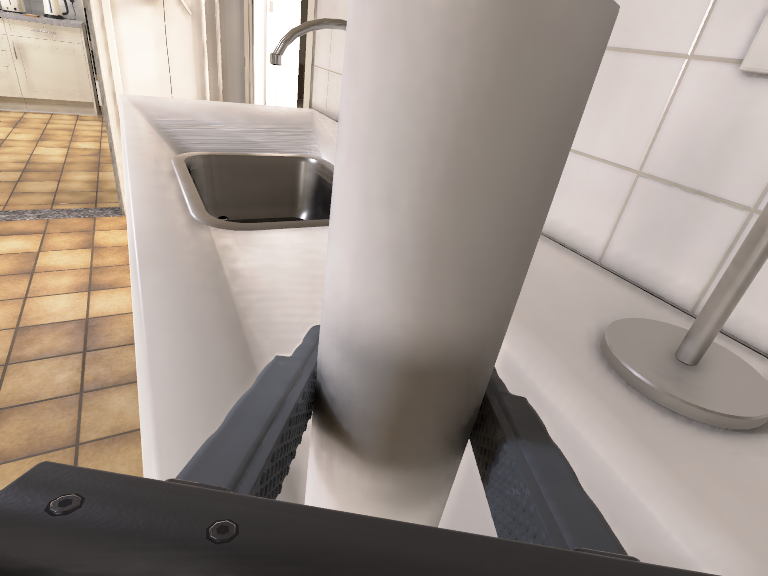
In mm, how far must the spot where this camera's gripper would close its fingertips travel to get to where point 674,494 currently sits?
279

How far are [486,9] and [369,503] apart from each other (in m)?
0.149

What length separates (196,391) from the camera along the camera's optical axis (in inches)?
13.68

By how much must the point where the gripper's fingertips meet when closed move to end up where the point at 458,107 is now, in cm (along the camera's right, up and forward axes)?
(0.9, 7.2, -11.9)

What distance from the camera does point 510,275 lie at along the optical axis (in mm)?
113

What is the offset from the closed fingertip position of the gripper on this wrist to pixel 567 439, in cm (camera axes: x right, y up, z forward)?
(15.0, -9.3, 15.6)

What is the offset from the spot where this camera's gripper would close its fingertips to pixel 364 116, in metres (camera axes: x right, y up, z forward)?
(-0.011, 0.075, -0.107)

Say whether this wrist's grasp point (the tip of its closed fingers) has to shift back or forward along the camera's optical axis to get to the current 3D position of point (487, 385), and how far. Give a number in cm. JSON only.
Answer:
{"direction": "back", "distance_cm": 5.4}

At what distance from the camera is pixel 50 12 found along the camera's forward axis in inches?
174.13

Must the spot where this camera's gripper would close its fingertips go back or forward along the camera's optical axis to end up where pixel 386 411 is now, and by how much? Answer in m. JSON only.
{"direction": "back", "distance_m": 0.076}

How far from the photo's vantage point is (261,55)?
7.910 feet

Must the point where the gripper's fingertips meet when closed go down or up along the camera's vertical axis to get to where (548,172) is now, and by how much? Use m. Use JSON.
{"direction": "up", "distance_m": 0.063}

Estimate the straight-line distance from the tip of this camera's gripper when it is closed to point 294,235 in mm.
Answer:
469

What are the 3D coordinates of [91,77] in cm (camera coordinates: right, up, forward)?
(-324.3, 233.4, 471.4)

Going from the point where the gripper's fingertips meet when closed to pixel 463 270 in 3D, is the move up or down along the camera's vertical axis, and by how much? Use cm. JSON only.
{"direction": "up", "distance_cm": 4.0}

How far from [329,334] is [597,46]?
0.101m

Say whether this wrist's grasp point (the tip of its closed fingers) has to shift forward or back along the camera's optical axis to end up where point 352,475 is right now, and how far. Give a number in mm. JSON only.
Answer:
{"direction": "back", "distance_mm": 58}

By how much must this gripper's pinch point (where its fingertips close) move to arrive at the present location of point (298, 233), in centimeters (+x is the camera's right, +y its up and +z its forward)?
(-13.6, 11.8, 44.1)

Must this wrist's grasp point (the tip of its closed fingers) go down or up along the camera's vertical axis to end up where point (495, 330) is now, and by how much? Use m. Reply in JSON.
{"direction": "up", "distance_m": 0.023}

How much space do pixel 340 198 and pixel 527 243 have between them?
51mm
